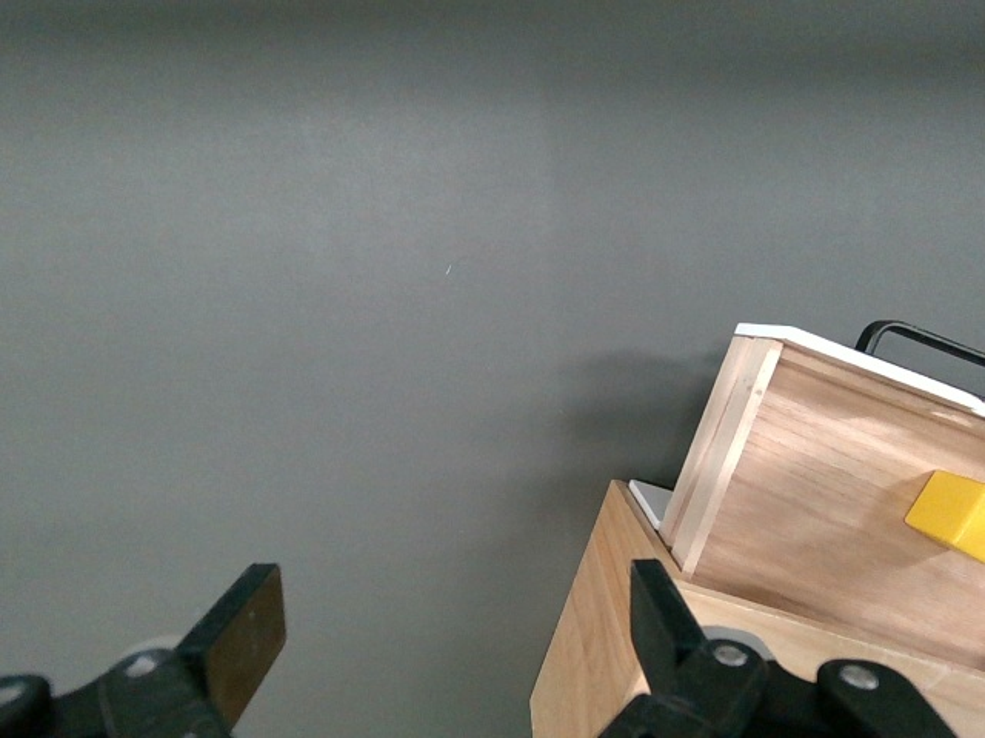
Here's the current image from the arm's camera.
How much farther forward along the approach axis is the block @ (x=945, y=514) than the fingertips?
0.252 metres

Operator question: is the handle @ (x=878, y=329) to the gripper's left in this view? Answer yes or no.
No

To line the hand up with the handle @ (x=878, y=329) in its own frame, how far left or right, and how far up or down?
0.275 metres to the right / 0.072 metres up

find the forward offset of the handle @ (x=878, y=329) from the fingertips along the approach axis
0.256 metres

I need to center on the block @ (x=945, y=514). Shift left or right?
Right

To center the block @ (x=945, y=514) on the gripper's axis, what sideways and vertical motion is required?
0.328 metres to the right / 0.058 metres down

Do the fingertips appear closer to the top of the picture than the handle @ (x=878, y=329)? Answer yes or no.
No

